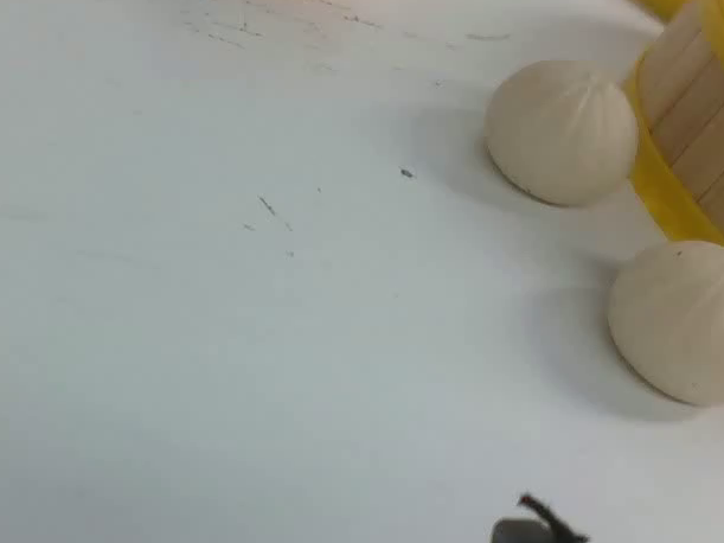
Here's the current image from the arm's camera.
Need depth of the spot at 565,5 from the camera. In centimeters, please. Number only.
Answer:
50.4
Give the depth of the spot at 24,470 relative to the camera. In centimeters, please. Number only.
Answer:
21.2
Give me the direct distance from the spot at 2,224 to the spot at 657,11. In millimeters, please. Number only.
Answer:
378
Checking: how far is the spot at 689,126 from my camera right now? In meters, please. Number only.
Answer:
0.396
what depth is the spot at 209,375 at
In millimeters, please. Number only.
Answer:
253
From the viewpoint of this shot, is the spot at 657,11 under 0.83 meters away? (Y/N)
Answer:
Y
